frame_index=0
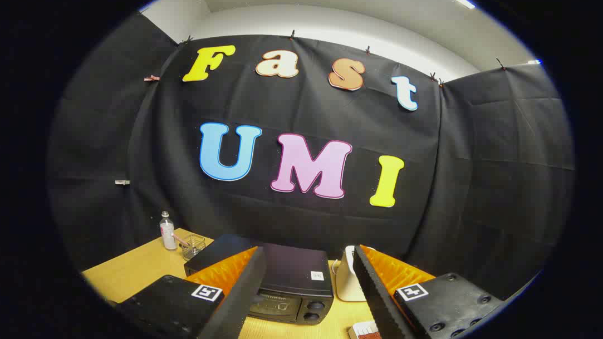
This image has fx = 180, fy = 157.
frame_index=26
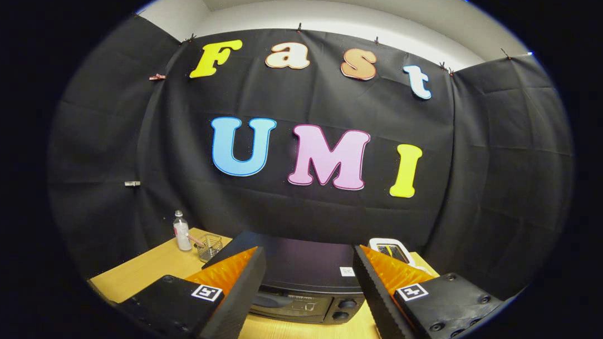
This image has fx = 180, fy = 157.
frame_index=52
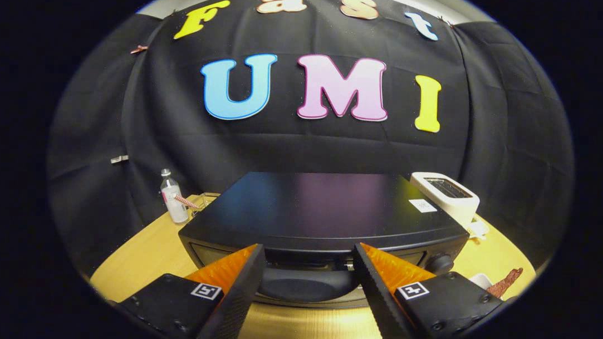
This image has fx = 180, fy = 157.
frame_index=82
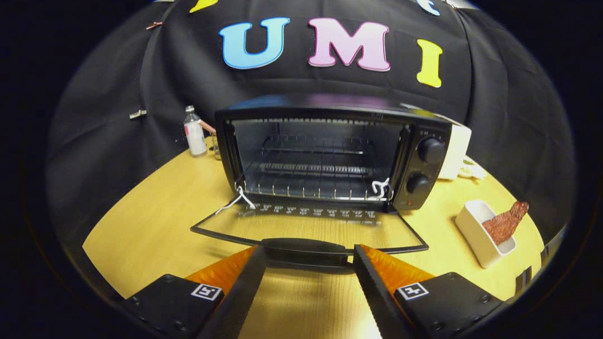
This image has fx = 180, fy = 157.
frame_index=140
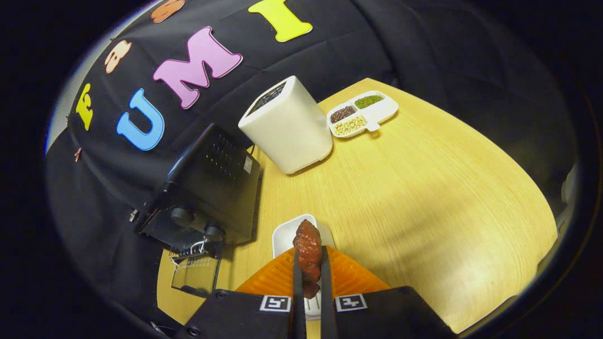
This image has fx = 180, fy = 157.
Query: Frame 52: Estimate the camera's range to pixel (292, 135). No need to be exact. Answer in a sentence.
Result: Relative to the camera, pixel (292, 135) sits at a depth of 678 millimetres.
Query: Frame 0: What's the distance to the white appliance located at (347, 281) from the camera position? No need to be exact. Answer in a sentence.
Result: In camera coordinates, the white appliance located at (347, 281) has a depth of 418 millimetres.
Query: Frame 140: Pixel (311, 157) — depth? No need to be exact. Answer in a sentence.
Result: Pixel (311, 157) is at a depth of 330 millimetres.
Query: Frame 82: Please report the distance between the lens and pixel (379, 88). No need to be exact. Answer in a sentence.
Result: As far as I can tell, pixel (379, 88) is 676 millimetres from the camera.
